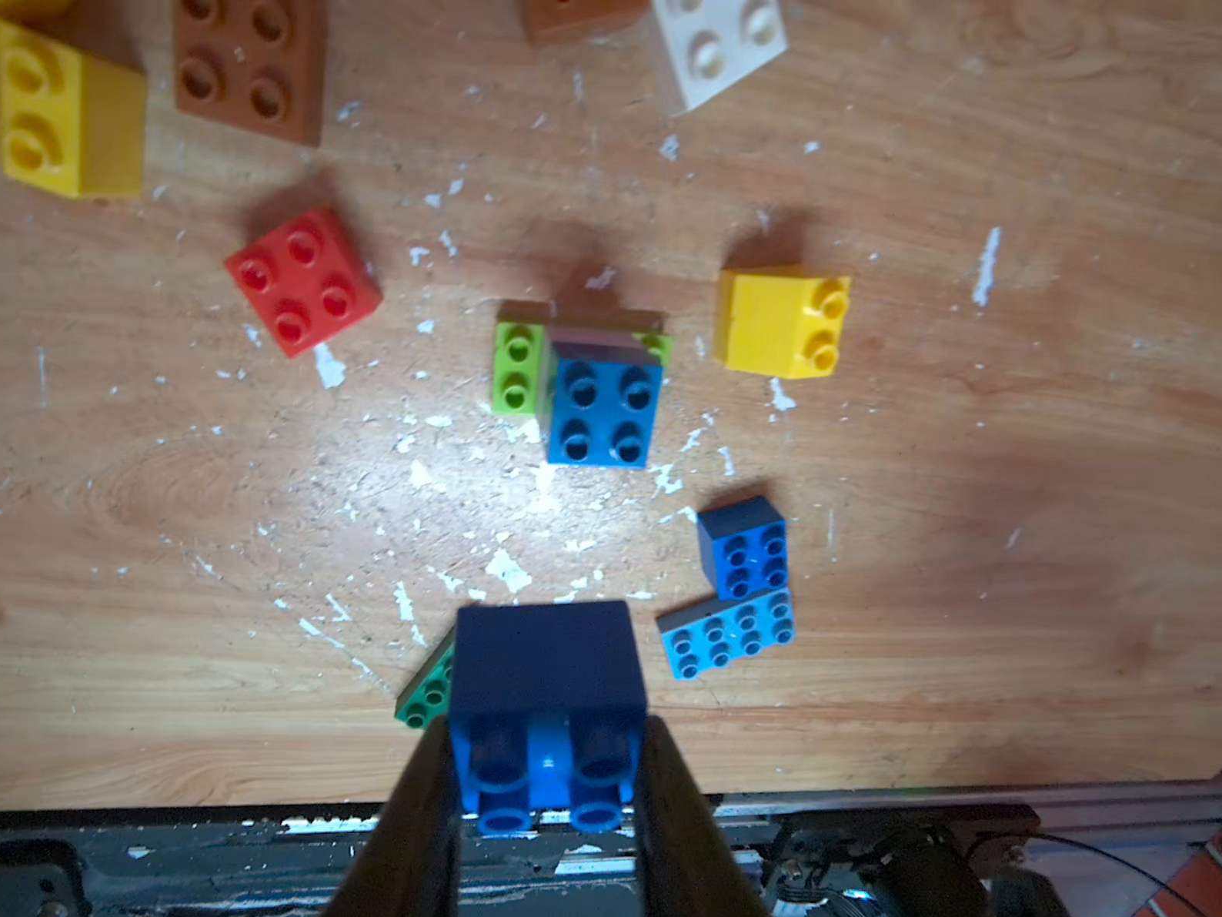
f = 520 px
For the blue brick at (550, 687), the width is 3 cm.
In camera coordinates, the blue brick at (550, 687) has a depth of 8 cm.
